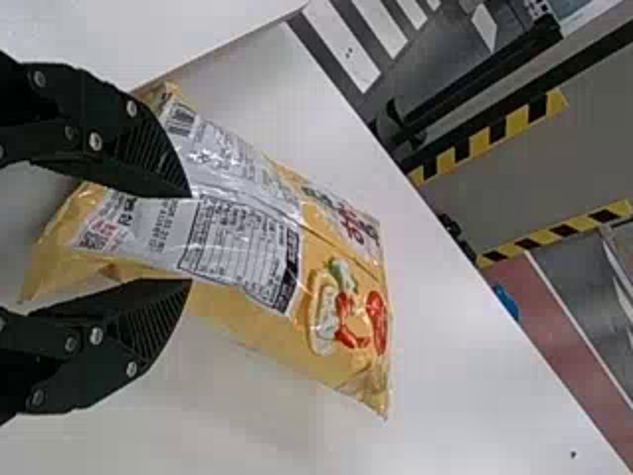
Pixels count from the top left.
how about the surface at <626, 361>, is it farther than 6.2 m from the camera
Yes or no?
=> no
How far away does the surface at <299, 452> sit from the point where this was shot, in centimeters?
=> approx. 30.8 cm
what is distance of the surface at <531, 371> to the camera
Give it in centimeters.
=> approx. 61.7 cm
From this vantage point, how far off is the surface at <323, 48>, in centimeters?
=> approx. 218.6 cm
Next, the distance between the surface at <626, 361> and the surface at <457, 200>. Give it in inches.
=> approx. 154.9 in
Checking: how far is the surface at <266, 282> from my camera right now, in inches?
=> approx. 10.6 in
